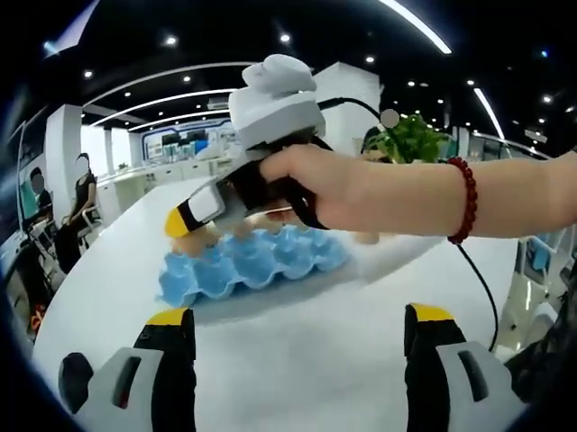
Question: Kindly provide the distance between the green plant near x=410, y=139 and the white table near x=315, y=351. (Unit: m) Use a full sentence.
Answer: The green plant near x=410, y=139 and the white table near x=315, y=351 sit about 0.842m from each other.

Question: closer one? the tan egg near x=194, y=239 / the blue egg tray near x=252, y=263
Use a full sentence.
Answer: Between the tan egg near x=194, y=239 and the blue egg tray near x=252, y=263, the lens is nearest to the tan egg.

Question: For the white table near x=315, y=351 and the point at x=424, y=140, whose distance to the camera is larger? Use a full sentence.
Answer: Of the white table near x=315, y=351 and the point at x=424, y=140, the more remote from the camera is the point at x=424, y=140.

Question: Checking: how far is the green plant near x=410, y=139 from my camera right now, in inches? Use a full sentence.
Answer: Relative to the camera, the green plant near x=410, y=139 sits at a depth of 26.1in.

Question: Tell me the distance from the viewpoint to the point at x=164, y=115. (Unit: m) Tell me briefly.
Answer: The camera is separated from the point at x=164, y=115 by 4.549m.

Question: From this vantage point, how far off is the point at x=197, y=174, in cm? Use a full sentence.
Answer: The estimated depth of the point at x=197, y=174 from the camera is 240.1cm.

